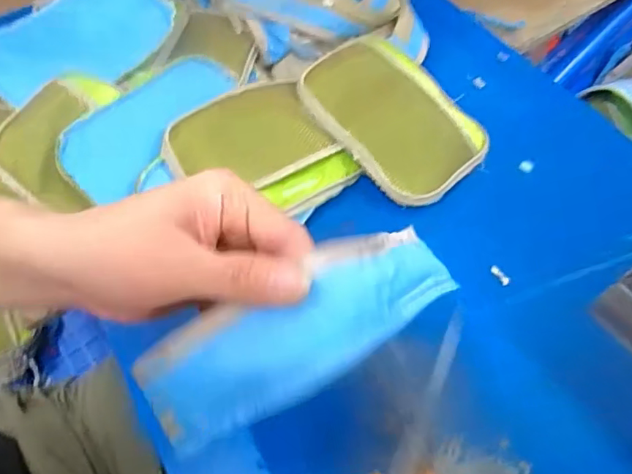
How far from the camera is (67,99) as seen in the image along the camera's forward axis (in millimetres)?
485

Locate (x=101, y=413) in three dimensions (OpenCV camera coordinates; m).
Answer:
(-0.201, 0.165, 0.489)

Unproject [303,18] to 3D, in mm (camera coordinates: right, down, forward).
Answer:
(-15, -249, 598)

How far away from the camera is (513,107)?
60.8 centimetres

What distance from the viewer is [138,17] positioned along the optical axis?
0.57 metres

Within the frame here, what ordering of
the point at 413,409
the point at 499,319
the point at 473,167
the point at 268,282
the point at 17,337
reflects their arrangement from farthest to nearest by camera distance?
1. the point at 17,337
2. the point at 473,167
3. the point at 499,319
4. the point at 413,409
5. the point at 268,282

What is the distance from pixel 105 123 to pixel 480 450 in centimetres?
43.1

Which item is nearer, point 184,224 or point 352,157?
point 184,224

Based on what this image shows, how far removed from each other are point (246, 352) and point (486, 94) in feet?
1.63

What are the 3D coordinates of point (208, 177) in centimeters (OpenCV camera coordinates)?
(-5.2, -2.9, 25.6)

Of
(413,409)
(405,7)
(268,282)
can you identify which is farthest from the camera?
(405,7)

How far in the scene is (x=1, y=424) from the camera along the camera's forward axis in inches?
18.87

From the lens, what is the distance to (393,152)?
0.54m

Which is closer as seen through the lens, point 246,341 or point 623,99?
point 246,341

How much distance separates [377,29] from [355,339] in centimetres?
47.3

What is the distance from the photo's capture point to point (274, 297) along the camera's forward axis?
232 mm

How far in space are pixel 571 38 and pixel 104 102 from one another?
26.14 inches

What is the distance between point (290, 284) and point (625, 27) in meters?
0.82

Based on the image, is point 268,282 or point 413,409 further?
point 413,409

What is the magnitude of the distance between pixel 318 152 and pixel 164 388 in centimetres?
32.0

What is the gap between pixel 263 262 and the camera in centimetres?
23.6

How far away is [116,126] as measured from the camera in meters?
0.49

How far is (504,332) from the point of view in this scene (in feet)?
1.58
